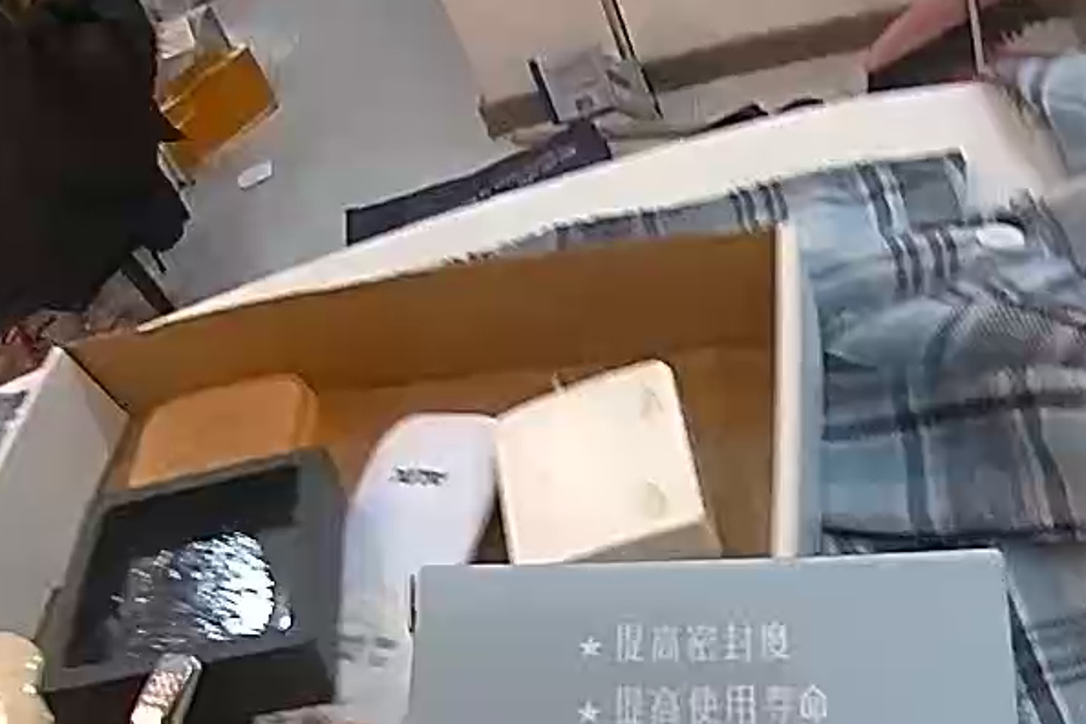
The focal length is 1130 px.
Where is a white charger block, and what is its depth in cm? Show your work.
Location: (593, 465)
Edge pixels: (502, 506), (693, 455)
Span in pixels = sqrt((693 - 502)^2 + (506 - 455)^2) = 198 px
Real span ≈ 4.5 cm
Distance = focal length * real span / span in pixels = 1130 * 4.5 / 198 = 25.7 cm
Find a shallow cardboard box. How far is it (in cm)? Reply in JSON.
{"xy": [490, 333], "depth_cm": 29.4}
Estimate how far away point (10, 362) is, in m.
1.735
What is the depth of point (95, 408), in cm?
32.6
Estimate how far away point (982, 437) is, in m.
0.242
